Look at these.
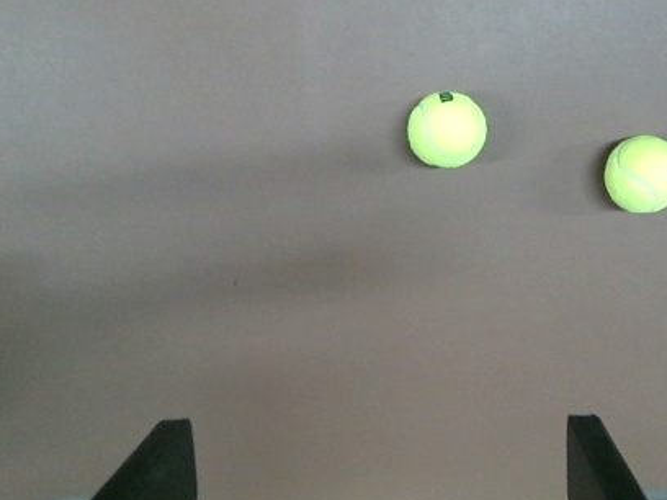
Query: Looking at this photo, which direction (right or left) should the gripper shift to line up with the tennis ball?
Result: right
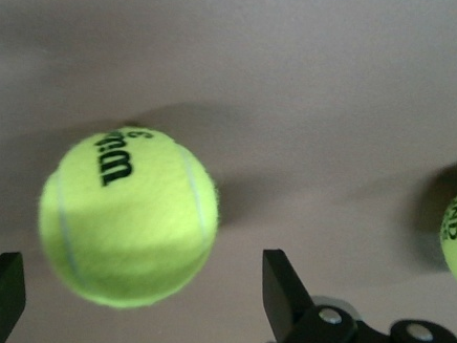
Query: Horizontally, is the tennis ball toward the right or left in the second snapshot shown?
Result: left
